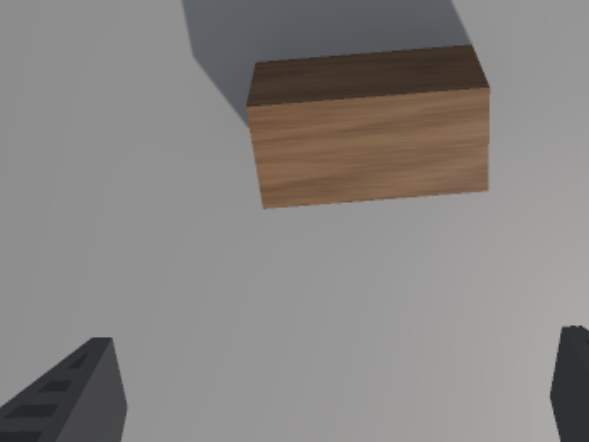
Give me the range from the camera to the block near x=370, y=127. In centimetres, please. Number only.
16
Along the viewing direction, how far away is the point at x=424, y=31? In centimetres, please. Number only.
17
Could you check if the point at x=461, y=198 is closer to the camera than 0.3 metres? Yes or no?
Yes.
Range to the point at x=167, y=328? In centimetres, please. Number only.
23
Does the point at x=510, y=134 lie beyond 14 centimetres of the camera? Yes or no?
Yes.
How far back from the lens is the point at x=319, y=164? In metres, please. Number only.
0.17
